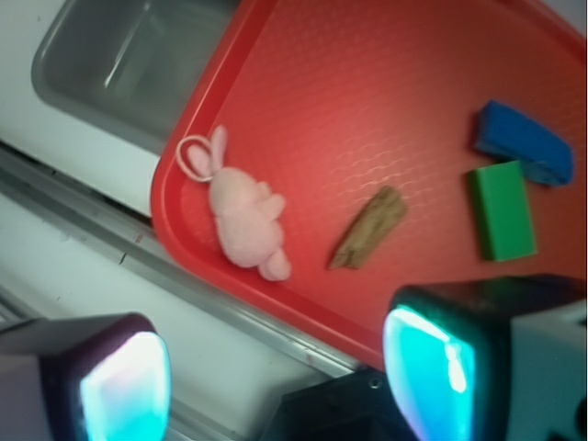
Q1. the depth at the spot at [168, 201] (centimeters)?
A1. roughly 20.5 centimeters

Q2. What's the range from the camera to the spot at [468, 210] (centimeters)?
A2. roughly 19.8 centimeters

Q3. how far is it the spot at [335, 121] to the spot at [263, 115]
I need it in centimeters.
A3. roughly 5.0 centimeters

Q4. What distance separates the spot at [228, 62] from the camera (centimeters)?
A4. roughly 20.1 centimeters

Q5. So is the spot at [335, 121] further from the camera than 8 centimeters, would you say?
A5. yes

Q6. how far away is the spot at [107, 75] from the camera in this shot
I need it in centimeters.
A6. roughly 22.7 centimeters

